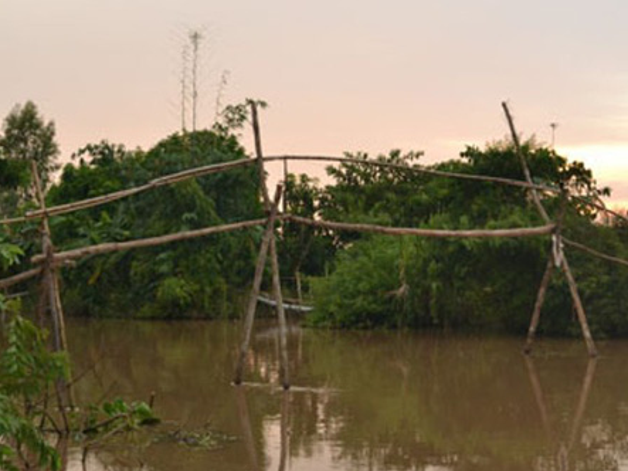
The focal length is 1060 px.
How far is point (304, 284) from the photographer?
88.4ft

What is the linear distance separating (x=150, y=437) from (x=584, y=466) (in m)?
3.38

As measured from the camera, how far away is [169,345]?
58.4 feet

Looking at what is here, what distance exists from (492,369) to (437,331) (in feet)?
20.2

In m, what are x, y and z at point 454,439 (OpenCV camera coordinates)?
(1.16, 1.68, 8.80)

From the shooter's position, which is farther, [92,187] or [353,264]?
[92,187]

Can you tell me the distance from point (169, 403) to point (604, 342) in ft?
28.7

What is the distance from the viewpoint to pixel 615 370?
13252 millimetres

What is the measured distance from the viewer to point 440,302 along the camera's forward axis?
1911 centimetres

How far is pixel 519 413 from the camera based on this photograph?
10.1m

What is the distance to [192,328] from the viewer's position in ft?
72.2

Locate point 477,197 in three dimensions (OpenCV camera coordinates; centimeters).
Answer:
(304, -70, 1975)

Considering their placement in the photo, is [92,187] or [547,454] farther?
[92,187]

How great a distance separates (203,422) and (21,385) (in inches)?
196

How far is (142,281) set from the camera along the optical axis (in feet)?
81.9

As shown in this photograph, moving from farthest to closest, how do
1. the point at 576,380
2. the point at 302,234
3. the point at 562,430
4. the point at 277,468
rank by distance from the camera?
the point at 302,234
the point at 576,380
the point at 562,430
the point at 277,468

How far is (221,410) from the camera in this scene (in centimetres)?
1012

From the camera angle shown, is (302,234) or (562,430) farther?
(302,234)

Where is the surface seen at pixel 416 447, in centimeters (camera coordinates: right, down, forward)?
(81, 168, 842)

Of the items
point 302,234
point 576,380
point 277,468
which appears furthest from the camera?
point 302,234

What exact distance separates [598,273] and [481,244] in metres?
2.07

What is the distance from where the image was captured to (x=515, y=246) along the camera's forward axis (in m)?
17.8

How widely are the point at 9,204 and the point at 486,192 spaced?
71.6 feet
